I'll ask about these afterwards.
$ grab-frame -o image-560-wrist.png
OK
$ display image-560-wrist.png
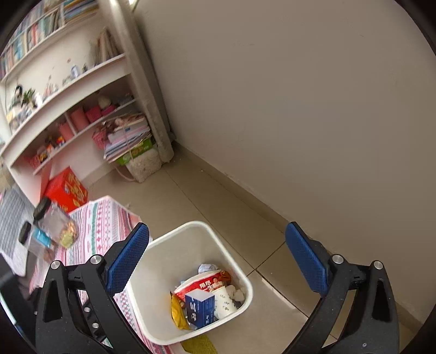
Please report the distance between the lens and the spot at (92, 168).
approximately 108.0 cm
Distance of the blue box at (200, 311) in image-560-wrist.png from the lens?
approximately 29.3 cm
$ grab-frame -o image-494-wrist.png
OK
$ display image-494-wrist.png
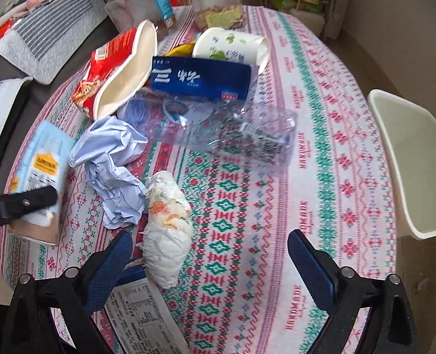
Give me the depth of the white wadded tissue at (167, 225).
approximately 13.0 cm
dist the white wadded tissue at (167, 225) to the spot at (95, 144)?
approximately 8.4 cm
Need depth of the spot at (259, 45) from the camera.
approximately 17.4 cm
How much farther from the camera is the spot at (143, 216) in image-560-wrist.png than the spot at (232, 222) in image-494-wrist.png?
60.9 cm
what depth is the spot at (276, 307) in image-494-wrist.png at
approximately 12.1 cm
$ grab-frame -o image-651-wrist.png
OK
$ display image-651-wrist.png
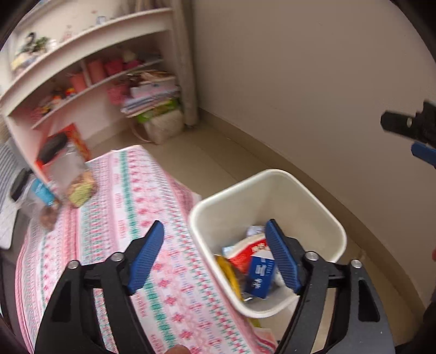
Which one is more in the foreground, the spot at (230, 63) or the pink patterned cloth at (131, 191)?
the pink patterned cloth at (131, 191)
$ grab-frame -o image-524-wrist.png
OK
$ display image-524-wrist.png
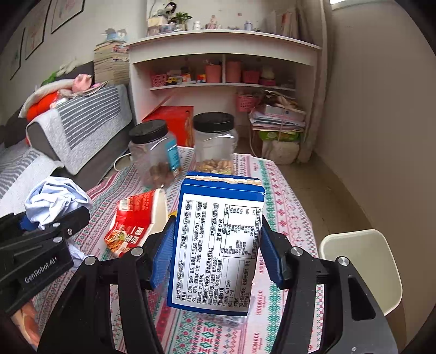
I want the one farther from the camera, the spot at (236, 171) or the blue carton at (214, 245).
the spot at (236, 171)
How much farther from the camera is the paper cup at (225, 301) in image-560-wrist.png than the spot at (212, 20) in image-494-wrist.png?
7.4 cm
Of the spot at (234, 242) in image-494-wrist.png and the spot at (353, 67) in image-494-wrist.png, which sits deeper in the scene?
the spot at (353, 67) in image-494-wrist.png
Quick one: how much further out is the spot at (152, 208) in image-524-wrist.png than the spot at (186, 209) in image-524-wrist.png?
approximately 14.4 cm
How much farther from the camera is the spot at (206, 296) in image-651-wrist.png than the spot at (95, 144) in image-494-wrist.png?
6.2 cm
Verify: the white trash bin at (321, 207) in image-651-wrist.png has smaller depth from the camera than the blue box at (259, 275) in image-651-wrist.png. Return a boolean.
true
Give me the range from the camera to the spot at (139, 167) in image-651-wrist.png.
approximately 38.2 cm
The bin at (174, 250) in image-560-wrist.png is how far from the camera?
approximately 37.0 cm
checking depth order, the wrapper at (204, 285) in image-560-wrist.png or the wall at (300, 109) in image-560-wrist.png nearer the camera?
the wall
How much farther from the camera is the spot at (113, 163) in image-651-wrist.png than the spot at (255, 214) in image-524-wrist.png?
29.4 cm
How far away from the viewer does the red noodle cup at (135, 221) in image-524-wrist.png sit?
approximately 24.9 cm
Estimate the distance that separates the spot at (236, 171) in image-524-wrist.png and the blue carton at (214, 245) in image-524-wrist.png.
approximately 37.8 cm
